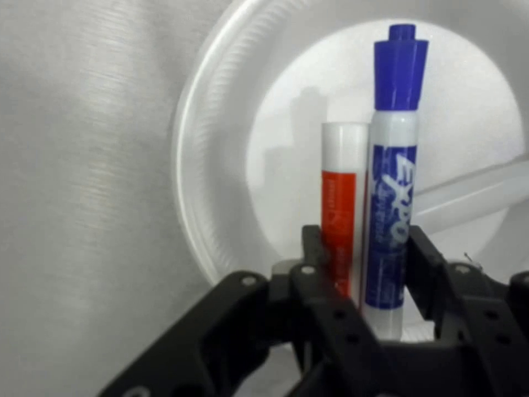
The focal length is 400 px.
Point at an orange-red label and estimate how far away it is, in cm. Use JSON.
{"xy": [338, 182], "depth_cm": 14.7}
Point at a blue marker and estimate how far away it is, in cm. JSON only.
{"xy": [401, 53], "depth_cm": 13.3}
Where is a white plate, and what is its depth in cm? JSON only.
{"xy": [521, 92], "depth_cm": 21.4}
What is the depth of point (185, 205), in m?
0.205
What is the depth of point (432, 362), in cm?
9.1
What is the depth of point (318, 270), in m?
0.129
